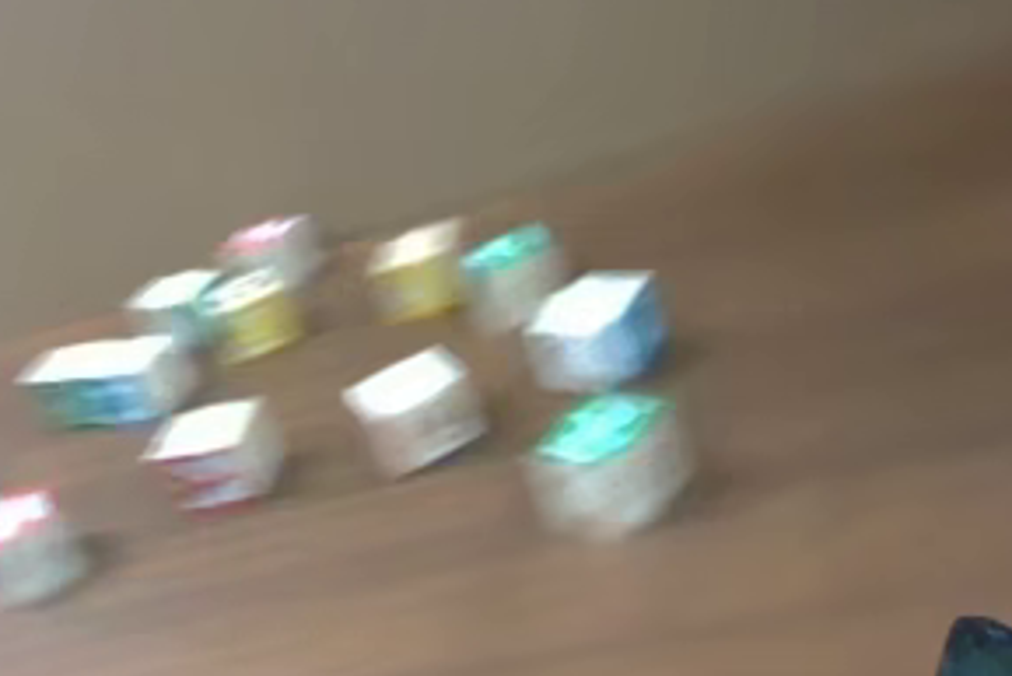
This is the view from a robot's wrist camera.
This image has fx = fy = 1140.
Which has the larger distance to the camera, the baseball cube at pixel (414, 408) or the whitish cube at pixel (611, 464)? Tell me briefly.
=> the baseball cube
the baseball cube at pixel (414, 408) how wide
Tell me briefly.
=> Roughly 4.4cm.
